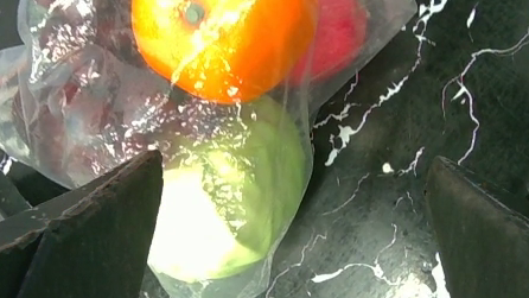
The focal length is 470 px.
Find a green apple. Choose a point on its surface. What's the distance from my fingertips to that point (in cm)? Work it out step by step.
Where the fingertips would meet: at (288, 167), depth ≈ 14.9 cm
Green apple: at (235, 182), depth ≈ 19.8 cm
Forward = object depth - fingertip depth = 19.8 - 14.9 = 4.9 cm
Right of the fingertips ≈ -2.3 cm
Down from the fingertips ≈ 1.2 cm
Straight-line distance = √(forward² + right² + down²) = √(4.9² + (-2.3)² + 1.2²) = 5.5 cm
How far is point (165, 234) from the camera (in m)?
0.202
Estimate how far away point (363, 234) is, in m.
0.266
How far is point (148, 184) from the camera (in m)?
0.138
